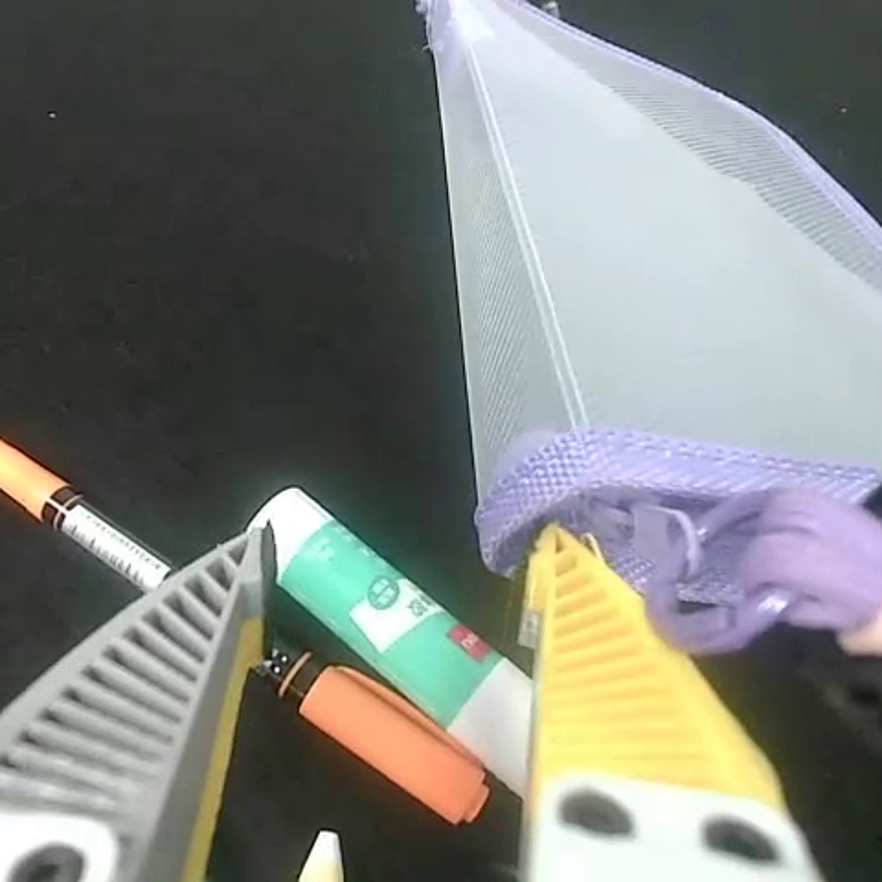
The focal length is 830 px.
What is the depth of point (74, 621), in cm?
19.9
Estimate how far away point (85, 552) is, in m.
0.209
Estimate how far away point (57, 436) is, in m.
0.228
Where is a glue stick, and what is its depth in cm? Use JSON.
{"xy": [438, 662], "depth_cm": 18.1}
